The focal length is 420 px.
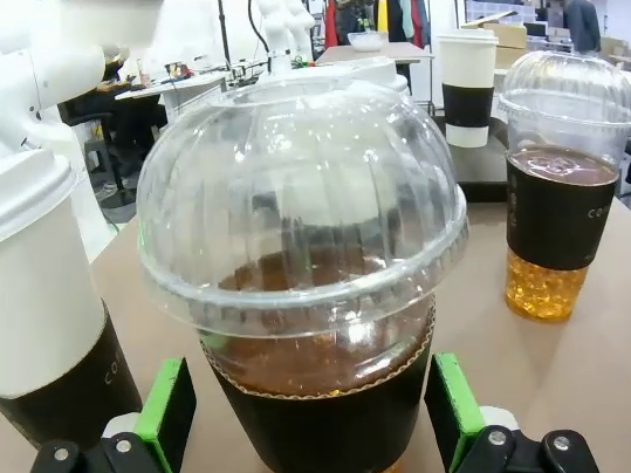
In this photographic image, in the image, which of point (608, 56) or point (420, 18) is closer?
point (420, 18)

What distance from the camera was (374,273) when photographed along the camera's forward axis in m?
0.08

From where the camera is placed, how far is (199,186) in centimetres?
8.6

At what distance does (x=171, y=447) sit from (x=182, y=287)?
51 millimetres

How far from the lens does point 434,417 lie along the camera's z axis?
12.5cm

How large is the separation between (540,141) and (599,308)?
15.3 centimetres

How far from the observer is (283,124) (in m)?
0.08

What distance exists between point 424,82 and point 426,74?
9.6 cm

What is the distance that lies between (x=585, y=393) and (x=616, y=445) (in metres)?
0.04

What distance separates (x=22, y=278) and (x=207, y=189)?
84 mm

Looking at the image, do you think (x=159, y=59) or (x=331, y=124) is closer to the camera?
(x=331, y=124)

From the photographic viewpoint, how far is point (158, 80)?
2.13 m

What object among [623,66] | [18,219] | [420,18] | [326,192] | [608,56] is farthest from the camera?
[608,56]

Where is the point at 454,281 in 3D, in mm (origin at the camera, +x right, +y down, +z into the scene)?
(109, 35, 318)

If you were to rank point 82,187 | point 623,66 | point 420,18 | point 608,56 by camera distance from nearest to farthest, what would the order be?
point 82,187 → point 420,18 → point 623,66 → point 608,56

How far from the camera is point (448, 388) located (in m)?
0.11

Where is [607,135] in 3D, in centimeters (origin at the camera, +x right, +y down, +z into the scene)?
(15.4, -5.4, 18.2)

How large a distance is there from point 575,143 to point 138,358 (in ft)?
1.00

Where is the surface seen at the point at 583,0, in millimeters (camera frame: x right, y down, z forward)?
(3448, -3069, 4078)

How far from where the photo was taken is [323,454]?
117mm

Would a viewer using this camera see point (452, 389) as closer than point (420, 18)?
Yes

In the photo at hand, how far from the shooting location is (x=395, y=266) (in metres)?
0.08

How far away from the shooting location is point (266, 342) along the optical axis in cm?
9.1
